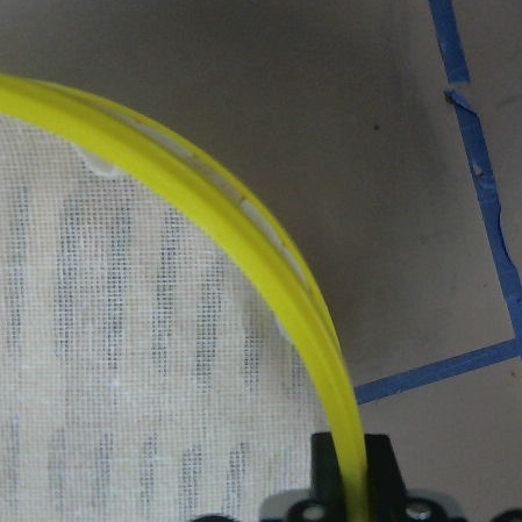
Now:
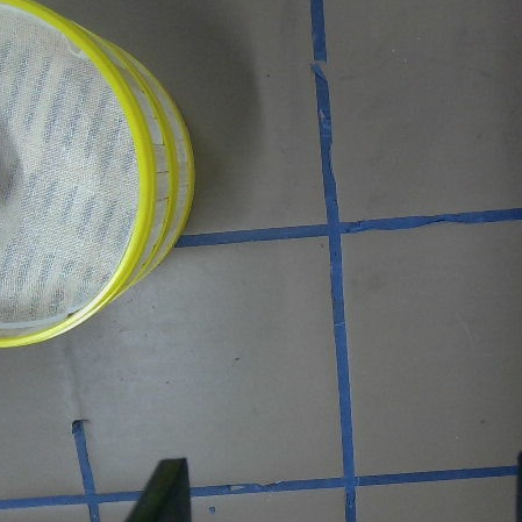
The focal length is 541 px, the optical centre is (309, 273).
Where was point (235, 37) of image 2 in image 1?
[312, 77]
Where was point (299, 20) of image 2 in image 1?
[413, 24]
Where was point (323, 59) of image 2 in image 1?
[464, 79]
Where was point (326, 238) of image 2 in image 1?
[517, 361]
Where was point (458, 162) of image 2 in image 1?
out of view
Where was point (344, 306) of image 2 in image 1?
out of view
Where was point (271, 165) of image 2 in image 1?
[409, 268]
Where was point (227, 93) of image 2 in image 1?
[316, 171]
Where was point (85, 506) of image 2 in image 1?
out of view
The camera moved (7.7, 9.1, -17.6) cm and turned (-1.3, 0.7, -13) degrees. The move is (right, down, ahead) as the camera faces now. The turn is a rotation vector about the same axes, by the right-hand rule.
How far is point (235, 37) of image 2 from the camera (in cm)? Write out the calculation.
In image 1: (312, 77)
Lens distortion: small
Corrected for the turn = (312, 77) rotated by (1.3, -0.7, 13) degrees = (351, 68)
Shift in x = 351 - 235 = 116 px
Pixels from centre = 351 - 309 = 42 px
Depth = (focal length * move right - pixels from centre * move ahead) / shift = (541 * 7.7 - 42 * (-17.6)) / 116 = (4165.7 - (-739.2)) / 116 = 4904.9 / 116 = 42.3 cm
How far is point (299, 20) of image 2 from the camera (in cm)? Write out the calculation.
In image 1: (413, 24)
Lens distortion: small
Corrected for the turn = (413, 24) rotated by (1.3, -0.7, 13) degrees = (462, 39)
Shift in x = 462 - 299 = 163 px
Pixels from centre = 462 - 309 = 153 px
Depth = (focal length * move right - pixels from centre * move ahead) / shift = (541 * 7.7 - 153 * (-17.6)) / 163 = (4165.7 - (-2692.8)) / 163 = 6858.5 / 163 = 42.1 cm
